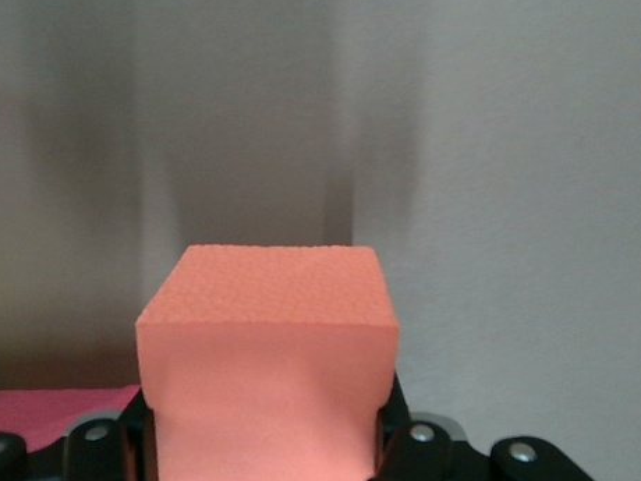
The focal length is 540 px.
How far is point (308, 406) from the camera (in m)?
0.12
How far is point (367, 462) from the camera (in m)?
0.13
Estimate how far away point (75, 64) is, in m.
0.20
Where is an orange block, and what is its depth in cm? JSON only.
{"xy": [269, 343], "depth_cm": 12.0}
